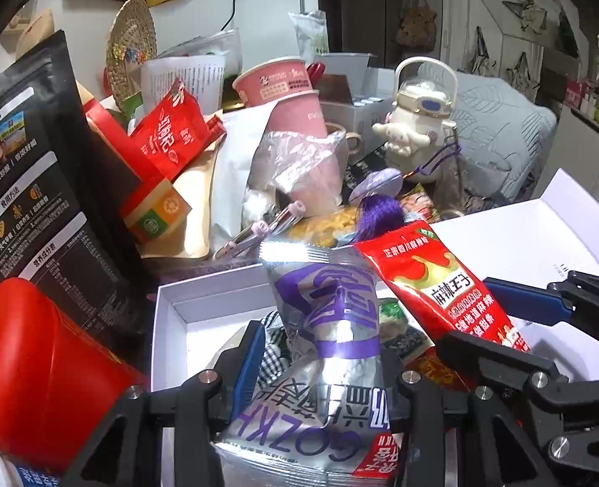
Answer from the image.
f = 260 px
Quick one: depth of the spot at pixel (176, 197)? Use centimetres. 17.0
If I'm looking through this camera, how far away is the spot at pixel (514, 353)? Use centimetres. 6.1
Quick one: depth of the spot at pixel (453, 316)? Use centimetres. 9.5
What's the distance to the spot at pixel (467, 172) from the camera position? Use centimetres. 22.5
